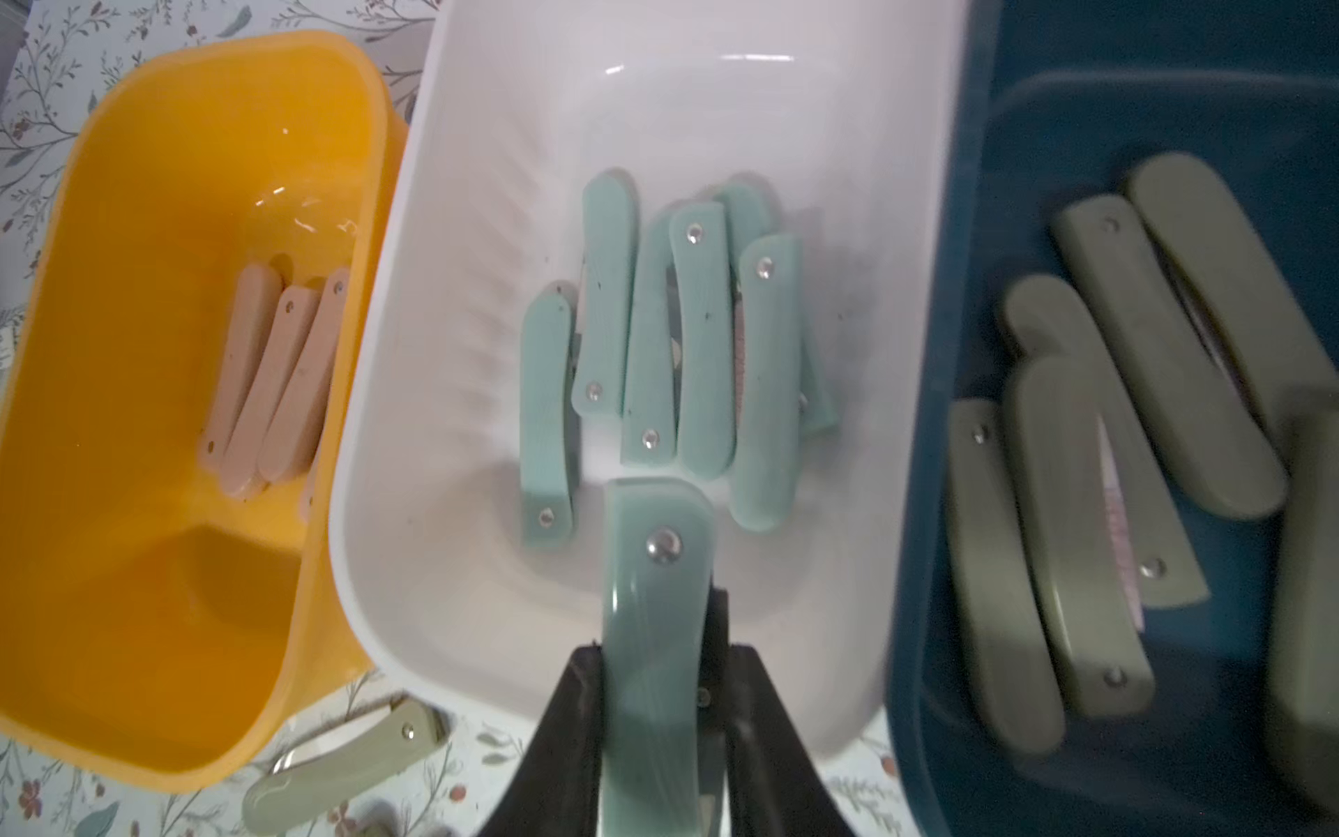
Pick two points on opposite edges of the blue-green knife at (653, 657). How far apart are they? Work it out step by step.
Physical size: about 1.7 cm
Edges: (603, 656), (700, 659)
Size in pixels = sqrt((700 - 603)^2 + (659 - 656)^2) = 97 px
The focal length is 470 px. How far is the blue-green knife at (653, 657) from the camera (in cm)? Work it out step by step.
Depth = focal length * physical size / size in pixels = 470 * 1.7 / 97 = 8.2 cm
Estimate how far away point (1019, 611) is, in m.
0.141
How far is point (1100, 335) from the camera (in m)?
0.150
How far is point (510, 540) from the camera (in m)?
0.194
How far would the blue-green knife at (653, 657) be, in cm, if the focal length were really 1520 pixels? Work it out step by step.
Depth = focal length * physical size / size in pixels = 1520 * 1.7 / 97 = 26.6 cm
